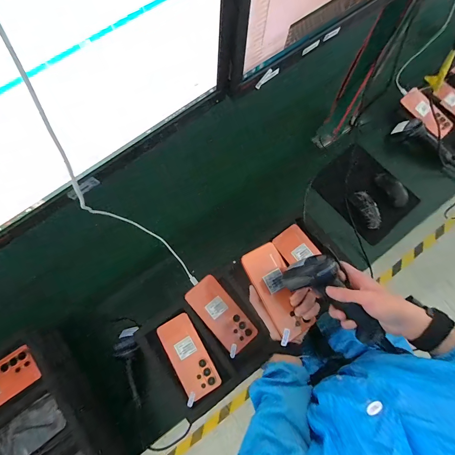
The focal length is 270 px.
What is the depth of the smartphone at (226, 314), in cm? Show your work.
Edge pixels: (196, 284), (247, 345)
Real size across the line of sight ≈ 17.6 cm
Apparent size = √((247 - 196)² + (345 - 284)²) = 80 px
Distance from the camera = focal length × real size / apparent size = 270 × 17.6 / 80 = 59.4 cm
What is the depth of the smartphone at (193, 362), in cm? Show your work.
Edge pixels: (170, 319), (207, 394)
Real size across the line of sight ≈ 18.3 cm
Apparent size = √((207 - 170)² + (394 - 319)²) = 84 px
Distance from the camera = focal length × real size / apparent size = 270 × 18.3 / 84 = 58.8 cm
